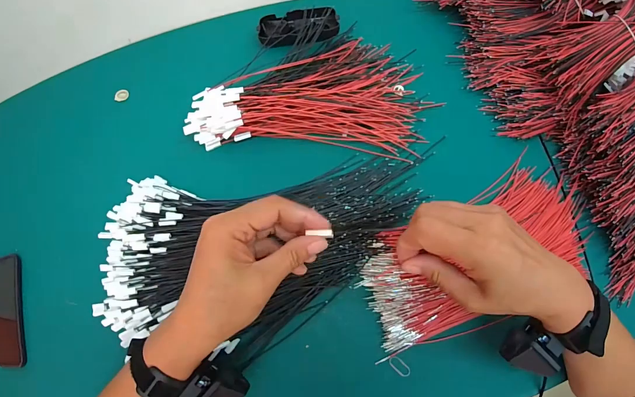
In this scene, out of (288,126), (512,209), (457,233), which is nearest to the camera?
(457,233)

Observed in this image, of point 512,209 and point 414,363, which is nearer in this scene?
point 414,363

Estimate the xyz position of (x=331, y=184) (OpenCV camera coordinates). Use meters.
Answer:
(0.014, -0.015, 0.377)

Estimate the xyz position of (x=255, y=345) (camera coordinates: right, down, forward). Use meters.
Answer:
(-0.060, 0.142, 0.324)

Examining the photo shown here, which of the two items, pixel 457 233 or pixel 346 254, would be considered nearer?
pixel 457 233

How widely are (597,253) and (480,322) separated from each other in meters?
0.17

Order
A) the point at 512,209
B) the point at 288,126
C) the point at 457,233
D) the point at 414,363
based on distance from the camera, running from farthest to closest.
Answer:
the point at 288,126
the point at 512,209
the point at 414,363
the point at 457,233

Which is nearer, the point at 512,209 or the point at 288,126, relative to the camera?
the point at 512,209

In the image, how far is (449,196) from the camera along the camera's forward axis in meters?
0.36

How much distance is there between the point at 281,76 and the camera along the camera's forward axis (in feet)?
1.31

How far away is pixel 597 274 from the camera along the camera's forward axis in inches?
11.98

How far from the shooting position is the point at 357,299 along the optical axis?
33.1cm

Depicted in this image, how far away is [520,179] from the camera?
1.174 feet

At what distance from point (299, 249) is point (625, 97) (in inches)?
15.24

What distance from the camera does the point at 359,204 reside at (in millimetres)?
362

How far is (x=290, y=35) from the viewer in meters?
0.43

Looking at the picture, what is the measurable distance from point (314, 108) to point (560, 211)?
0.30 m

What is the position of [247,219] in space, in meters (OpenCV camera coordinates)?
(-0.046, 0.014, 0.232)

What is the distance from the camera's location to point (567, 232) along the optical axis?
321 mm

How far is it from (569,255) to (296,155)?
32.3 cm

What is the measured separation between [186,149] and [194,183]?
0.05 m

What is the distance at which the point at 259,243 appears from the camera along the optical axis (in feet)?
0.91

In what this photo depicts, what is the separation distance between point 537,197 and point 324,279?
249 millimetres
